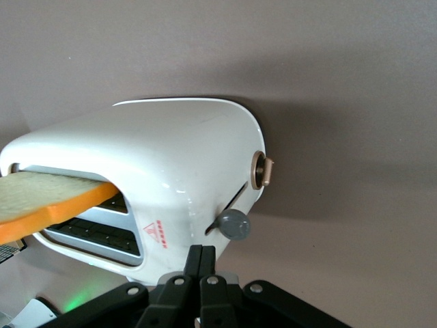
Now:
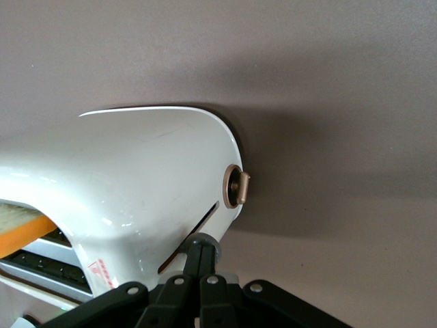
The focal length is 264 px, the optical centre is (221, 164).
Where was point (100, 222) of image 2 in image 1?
[161, 188]
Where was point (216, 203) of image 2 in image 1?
[245, 184]
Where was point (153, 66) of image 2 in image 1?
[187, 61]
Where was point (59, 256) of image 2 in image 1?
[113, 222]
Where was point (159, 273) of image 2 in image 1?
[204, 235]
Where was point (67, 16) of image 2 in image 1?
[108, 14]
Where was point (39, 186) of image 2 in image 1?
[108, 158]
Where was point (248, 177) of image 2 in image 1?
[272, 162]
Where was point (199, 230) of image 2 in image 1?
[232, 206]
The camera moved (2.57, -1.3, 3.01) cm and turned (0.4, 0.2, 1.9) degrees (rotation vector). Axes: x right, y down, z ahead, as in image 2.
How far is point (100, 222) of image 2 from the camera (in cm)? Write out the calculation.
Same point in image 1: (161, 188)
Lens distortion: small
Corrected for the turn = (161, 188) rotated by (-0.4, -0.2, -1.9) degrees = (161, 192)
Parallax in x = 161 − 100 = 61 px
Pixels from centre = 161 − 221 = -60 px
Depth = (focal length × move right − pixels from centre × move ahead) ÷ parallax = (264 × 2.57 − (-60) × 3.01) ÷ 61 = (678.48 − (-180.6)) ÷ 61 = 859.08 ÷ 61 = 14.1 cm
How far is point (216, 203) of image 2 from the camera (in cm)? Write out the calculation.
Same point in image 1: (245, 184)
Lens distortion: small
Corrected for the turn = (245, 184) rotated by (-0.4, -0.2, -1.9) degrees = (245, 185)
Parallax in x = 245 − 216 = 29 px
Pixels from centre = 245 − 221 = 24 px
Depth = (focal length × move right − pixels from centre × move ahead) ÷ parallax = (264 × 2.57 − 24 × 3.01) ÷ 29 = (678.48 − 72.24) ÷ 29 = 606.24 ÷ 29 = 20.9 cm
